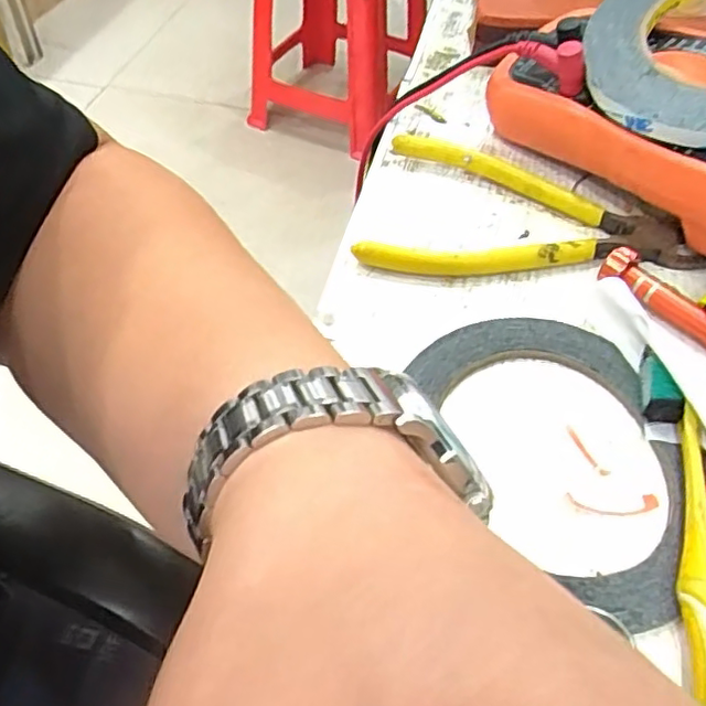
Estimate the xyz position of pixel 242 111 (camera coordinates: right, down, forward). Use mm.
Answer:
(-288, -627, 1781)

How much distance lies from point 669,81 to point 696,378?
12.9 centimetres

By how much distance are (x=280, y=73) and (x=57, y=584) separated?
196.7cm

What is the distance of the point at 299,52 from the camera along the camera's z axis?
195.5 centimetres

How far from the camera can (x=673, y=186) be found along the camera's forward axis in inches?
10.91

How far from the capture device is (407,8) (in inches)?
66.77

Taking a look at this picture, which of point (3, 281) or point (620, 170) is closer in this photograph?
point (3, 281)

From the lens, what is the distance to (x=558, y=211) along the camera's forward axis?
12.50 inches

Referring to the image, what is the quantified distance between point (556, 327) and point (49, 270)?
18.9cm

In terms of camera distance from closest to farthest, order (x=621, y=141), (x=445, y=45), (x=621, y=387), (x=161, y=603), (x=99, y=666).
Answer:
1. (x=621, y=387)
2. (x=621, y=141)
3. (x=161, y=603)
4. (x=99, y=666)
5. (x=445, y=45)

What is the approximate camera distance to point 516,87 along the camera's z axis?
0.328 m

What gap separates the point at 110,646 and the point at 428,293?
0.254 metres

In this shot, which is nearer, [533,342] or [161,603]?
[533,342]

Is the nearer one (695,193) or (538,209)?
(695,193)

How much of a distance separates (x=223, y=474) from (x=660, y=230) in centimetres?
24.2

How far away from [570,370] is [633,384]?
0.023 metres

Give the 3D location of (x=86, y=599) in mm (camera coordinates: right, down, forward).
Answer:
(-122, 113, 314)

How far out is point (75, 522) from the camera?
0.334 meters

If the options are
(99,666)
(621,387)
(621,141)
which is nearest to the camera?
(621,387)

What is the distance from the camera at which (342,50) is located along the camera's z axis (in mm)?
1937

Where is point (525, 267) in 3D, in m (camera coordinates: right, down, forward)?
(0.074, -0.037, 0.291)

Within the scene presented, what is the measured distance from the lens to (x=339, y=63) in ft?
6.427

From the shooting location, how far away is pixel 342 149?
1721mm
